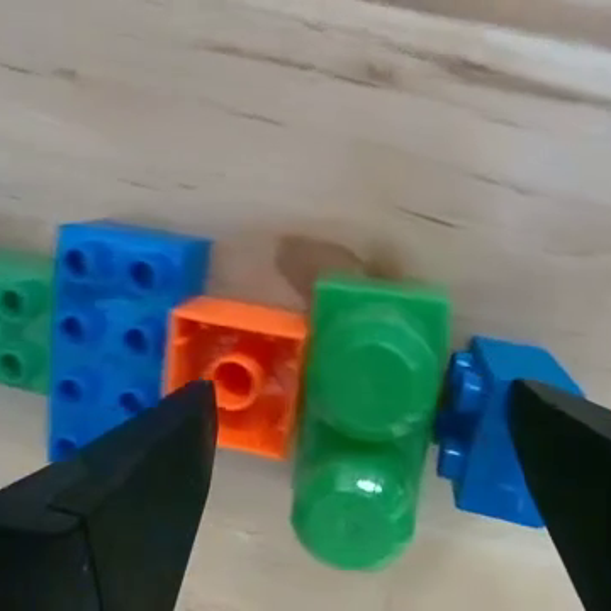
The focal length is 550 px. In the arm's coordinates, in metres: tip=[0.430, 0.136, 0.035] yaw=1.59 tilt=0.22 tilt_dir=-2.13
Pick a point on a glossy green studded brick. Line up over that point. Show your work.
Glossy green studded brick: at (370, 416)
Spot straight below the gripper: (373, 388)
Gap right in the image ≈ 0.000 m
Gap up in the image ≈ -0.006 m
Image right, in the arm's axes = (cos(yaw), sin(yaw)) = (cos(1.59), sin(1.59)) = (-0.019, 1.000)
Image up, in the arm's axes = (-sin(yaw), cos(yaw)) = (-1.000, -0.019)
Move = gap right × image right + gap up × image up = 0.000 × (-0.019, 1.000) + (-0.006) × (-1.000, -0.019) = (0.006, 0.000) m
Target = tip + move = (0.430, 0.136) + (0.006, 0.000) = (0.436, 0.136) m
Length of the move = √(0.006² + 0.000²) = 0.006 m
Lined up before moving (within 0.02 m)? 0.006 < 0.02, so yes
